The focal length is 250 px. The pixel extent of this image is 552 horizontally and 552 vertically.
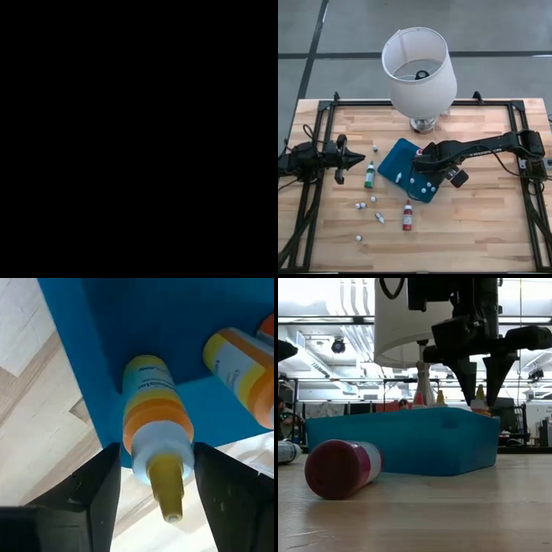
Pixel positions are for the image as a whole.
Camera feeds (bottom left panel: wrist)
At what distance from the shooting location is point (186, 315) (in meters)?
0.17

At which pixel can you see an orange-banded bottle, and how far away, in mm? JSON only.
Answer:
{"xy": [154, 433], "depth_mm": 95}

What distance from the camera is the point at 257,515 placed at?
62 millimetres

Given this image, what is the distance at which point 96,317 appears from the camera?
0.16 meters

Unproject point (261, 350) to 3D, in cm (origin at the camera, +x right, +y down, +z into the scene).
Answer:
(6.7, -3.5, 13.2)

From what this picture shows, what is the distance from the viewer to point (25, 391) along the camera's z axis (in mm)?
183

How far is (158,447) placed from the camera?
0.299 feet

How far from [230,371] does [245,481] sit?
8.6 centimetres

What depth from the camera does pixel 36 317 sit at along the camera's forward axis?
15.7 cm

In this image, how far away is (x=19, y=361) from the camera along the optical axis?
0.558 feet

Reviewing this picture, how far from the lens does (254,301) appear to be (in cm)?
16.9

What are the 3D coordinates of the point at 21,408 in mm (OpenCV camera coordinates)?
(-88, -5, 189)

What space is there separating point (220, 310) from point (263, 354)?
5.9 cm

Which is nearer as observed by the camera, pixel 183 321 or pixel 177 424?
pixel 177 424

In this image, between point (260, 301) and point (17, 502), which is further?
point (17, 502)

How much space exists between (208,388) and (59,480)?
15.8 cm

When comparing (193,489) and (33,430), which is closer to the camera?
(33,430)

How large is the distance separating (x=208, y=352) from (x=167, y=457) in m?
0.11
